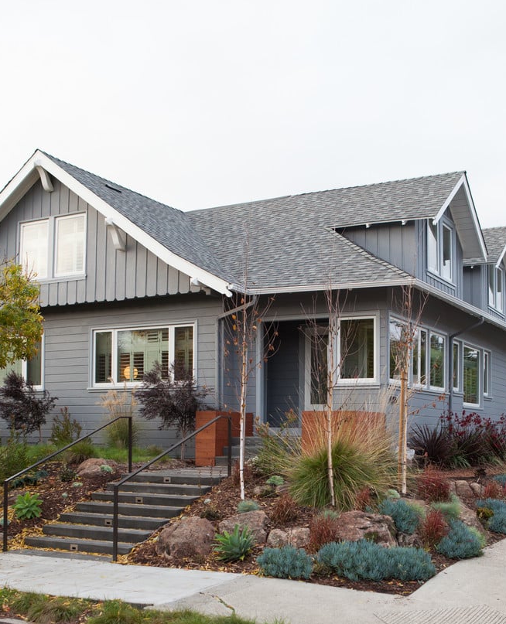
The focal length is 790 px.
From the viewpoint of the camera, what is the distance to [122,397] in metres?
16.0

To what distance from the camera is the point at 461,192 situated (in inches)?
736

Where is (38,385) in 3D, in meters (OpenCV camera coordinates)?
(-4.79, 1.64, 17.53)

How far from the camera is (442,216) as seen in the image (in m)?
18.4

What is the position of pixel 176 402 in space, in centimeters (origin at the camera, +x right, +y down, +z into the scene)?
(-142, 167, 1453)

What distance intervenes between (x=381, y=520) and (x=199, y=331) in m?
7.21

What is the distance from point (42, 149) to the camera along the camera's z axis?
55.9 ft

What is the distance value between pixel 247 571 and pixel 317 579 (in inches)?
33.7

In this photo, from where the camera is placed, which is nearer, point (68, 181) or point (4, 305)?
point (4, 305)

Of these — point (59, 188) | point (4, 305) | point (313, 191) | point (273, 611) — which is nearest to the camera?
point (273, 611)

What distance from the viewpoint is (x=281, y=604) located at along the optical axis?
7.19 meters

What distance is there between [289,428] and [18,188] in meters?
8.40

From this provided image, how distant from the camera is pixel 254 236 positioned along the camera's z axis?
722 inches

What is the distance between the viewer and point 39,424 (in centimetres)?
1627

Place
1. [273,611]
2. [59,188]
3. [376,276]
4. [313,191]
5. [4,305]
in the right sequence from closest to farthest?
[273,611] < [4,305] < [376,276] < [59,188] < [313,191]

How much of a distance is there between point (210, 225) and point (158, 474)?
9067mm

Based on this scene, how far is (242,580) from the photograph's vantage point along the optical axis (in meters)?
8.15

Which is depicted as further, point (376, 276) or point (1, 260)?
point (1, 260)

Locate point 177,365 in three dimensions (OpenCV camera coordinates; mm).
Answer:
(-1461, 1033, 15219)

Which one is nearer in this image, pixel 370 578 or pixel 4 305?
pixel 370 578

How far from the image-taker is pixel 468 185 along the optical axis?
61.8 ft

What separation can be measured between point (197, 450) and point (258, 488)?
3263mm

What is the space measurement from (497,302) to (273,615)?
1768 cm
